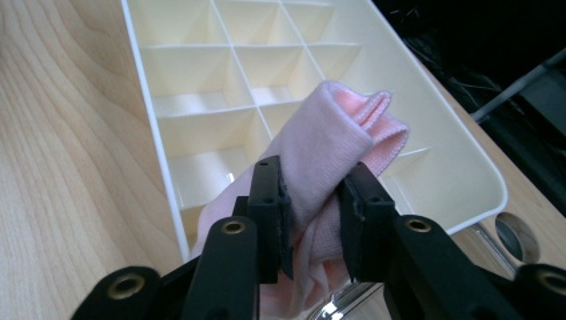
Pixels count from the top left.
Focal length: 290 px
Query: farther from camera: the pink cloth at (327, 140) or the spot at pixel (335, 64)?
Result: the spot at pixel (335, 64)
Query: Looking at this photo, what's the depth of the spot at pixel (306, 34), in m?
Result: ~0.292 m
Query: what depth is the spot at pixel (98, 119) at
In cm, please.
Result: ~20.6 cm
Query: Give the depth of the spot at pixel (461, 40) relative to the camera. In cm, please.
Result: ~130.8 cm
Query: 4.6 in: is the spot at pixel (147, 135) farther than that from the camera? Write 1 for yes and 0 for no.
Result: 1
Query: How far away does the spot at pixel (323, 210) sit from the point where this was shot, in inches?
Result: ~3.6 in
